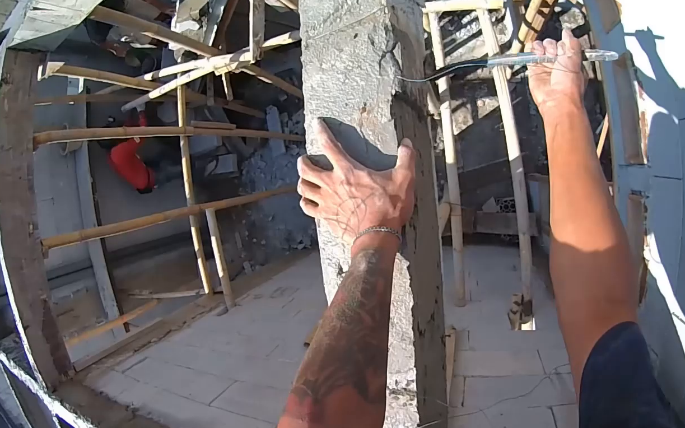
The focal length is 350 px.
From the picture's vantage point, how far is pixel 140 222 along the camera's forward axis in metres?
1.781

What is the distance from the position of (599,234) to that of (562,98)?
0.166 metres

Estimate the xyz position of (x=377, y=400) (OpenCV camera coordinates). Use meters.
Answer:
(0.026, 0.149, 0.245)

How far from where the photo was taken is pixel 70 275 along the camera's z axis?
1.963 m

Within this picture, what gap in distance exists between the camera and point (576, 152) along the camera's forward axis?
291mm

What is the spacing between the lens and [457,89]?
2.675 m

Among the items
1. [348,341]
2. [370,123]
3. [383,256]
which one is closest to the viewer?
[348,341]

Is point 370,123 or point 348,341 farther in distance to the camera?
point 370,123

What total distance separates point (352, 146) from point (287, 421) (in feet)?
0.941

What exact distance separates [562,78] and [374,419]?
1.308ft

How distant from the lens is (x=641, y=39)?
650mm

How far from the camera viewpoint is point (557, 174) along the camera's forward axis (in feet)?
0.998

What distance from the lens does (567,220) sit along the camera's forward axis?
0.278 metres

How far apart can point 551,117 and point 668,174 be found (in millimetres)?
781

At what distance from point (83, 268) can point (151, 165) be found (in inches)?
40.85

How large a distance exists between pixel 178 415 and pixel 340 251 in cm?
101.5

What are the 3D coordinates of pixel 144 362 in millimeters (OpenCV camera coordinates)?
(-924, 642, 1278)

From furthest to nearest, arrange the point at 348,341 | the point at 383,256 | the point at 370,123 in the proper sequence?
1. the point at 370,123
2. the point at 383,256
3. the point at 348,341

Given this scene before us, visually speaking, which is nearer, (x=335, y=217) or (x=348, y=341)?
(x=348, y=341)

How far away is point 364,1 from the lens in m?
0.358

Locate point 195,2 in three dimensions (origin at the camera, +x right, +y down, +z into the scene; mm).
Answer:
(-779, -1110, 1423)

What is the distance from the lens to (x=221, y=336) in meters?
1.557
